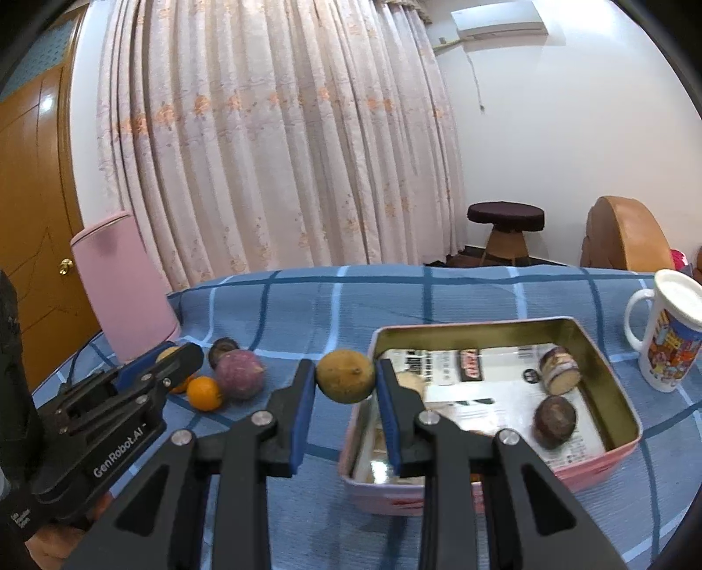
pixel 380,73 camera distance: 126.8 cm
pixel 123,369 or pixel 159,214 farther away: pixel 159,214
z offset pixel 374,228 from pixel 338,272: 115.9 cm
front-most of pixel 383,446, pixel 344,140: pixel 383,446
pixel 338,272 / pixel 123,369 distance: 26.0 cm
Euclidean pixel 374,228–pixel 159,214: 111.4 cm
